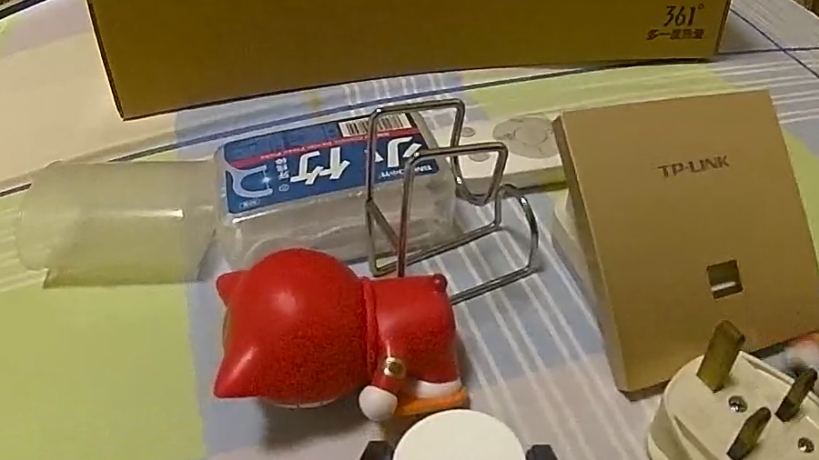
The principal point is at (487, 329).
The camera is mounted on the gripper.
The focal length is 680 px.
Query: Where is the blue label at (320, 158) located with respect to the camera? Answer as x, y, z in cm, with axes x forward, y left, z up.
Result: (23.4, 5.0, 4.8)
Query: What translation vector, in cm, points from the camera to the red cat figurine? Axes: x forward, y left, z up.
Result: (17.1, 3.9, -1.0)
